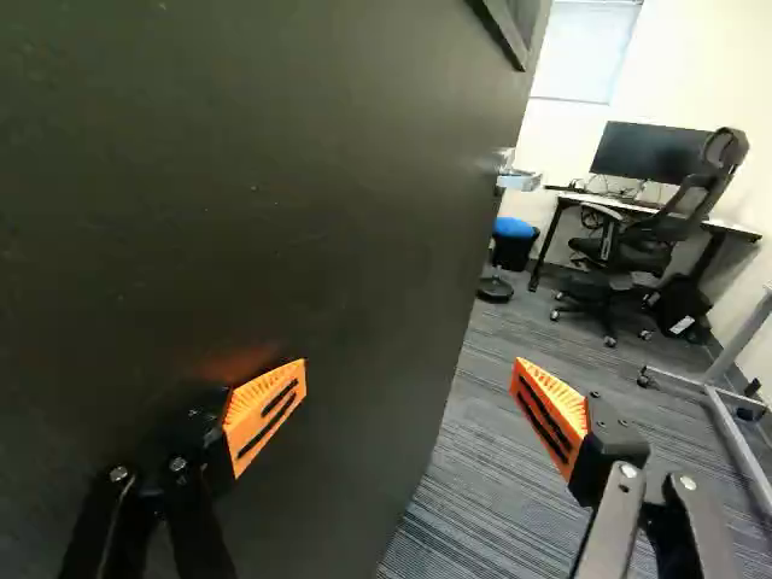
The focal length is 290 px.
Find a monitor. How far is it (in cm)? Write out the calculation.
Position in the image: (658, 153)
Edge pixels: (647, 178), (653, 126)
Apparent span = √((653 − 647)² + (178 − 126)²) = 52 px
Actual span ≈ 35.0 cm
Distance = focal length × actual span / apparent span = 290 × 35.0 / 52 = 195.2 cm
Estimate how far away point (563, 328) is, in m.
2.004
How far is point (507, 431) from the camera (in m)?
1.228
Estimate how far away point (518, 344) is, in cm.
179.9
